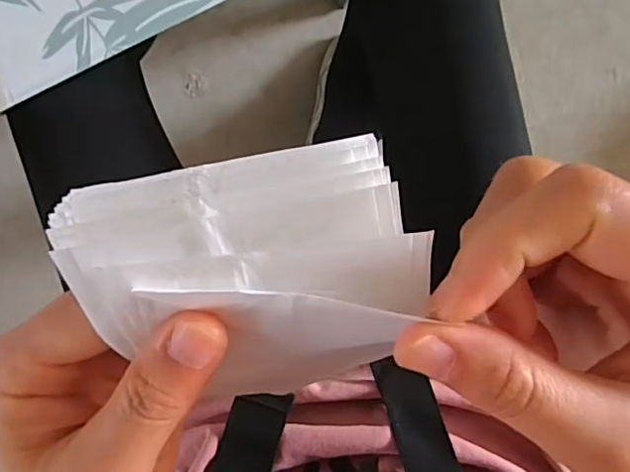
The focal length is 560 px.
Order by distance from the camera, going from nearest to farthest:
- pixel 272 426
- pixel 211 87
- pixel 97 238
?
pixel 97 238 < pixel 272 426 < pixel 211 87

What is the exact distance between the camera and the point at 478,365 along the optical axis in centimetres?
13.1

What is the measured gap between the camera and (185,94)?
0.851 m

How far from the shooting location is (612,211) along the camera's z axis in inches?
4.75

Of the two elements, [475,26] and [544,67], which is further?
[544,67]

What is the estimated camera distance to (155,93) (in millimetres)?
831

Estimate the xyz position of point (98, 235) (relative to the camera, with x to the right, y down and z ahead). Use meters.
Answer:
(-0.049, 0.000, 0.127)

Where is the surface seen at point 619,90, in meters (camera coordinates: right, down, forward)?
(0.507, -0.242, 0.934)

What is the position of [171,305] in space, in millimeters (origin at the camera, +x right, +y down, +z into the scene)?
(-35, 17, 136)

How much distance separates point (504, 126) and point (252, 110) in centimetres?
56.2

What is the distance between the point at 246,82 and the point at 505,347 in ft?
2.643

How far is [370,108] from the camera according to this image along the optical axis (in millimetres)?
447

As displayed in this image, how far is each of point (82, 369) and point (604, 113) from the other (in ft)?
3.217

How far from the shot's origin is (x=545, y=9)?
90.7 cm

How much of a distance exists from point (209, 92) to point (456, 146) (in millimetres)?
557

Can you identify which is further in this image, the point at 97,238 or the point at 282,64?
the point at 282,64

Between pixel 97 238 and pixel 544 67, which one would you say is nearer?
pixel 97 238

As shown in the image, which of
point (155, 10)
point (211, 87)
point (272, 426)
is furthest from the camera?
point (211, 87)

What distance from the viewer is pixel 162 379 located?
0.140 metres

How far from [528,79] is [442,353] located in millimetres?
897

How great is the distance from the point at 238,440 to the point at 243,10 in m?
0.698

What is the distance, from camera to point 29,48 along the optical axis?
372 millimetres

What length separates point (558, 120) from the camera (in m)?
0.922
